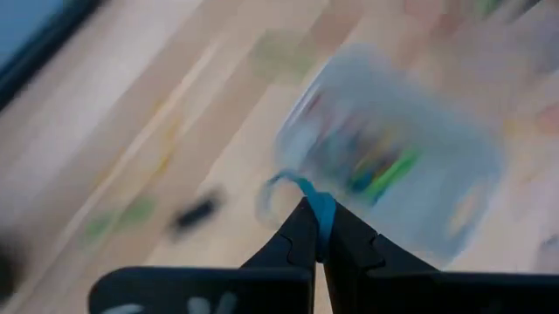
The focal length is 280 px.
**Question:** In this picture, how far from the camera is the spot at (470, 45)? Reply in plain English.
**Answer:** 387 mm or so.

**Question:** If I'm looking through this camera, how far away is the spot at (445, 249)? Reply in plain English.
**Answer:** Maybe 316 mm.

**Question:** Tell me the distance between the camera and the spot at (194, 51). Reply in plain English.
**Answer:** The spot at (194, 51) sits about 355 mm away.

